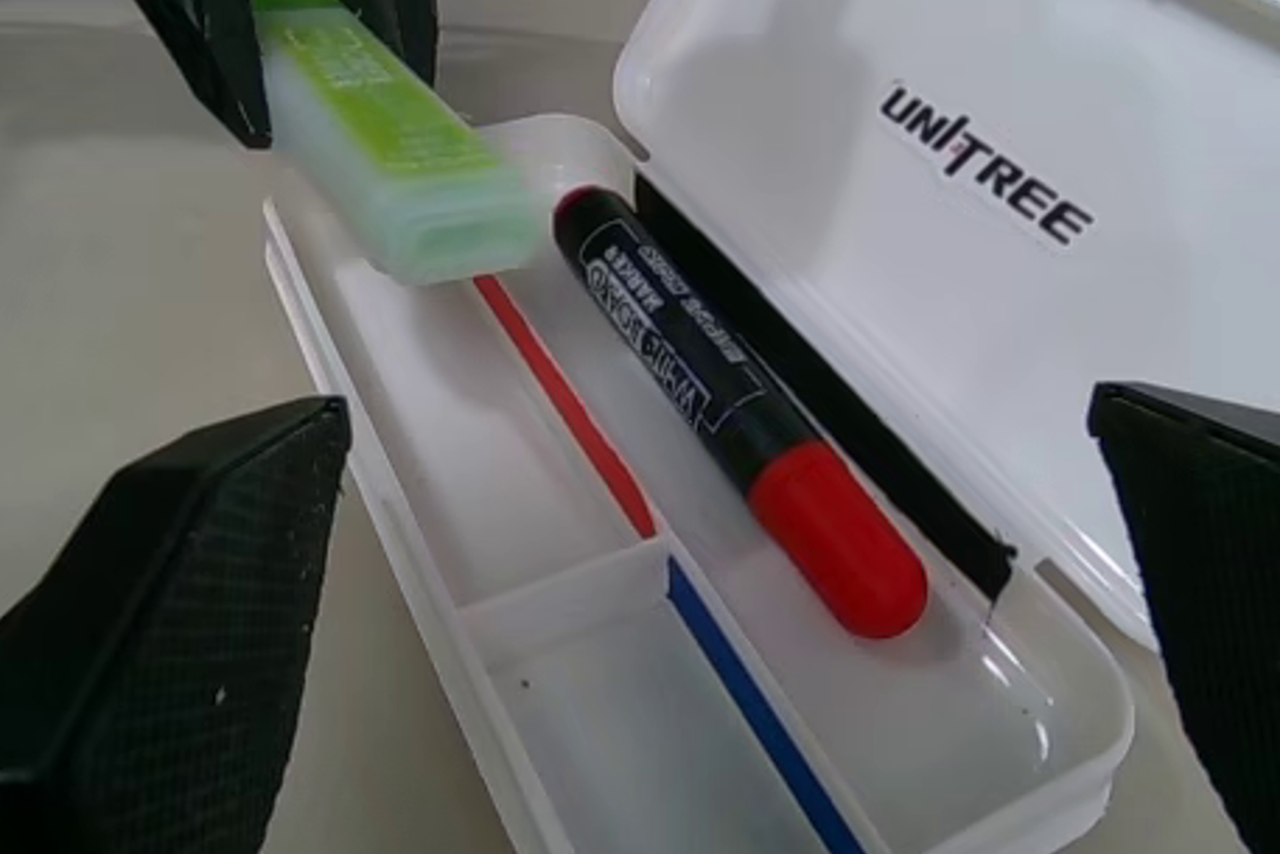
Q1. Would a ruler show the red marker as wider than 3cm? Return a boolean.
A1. False

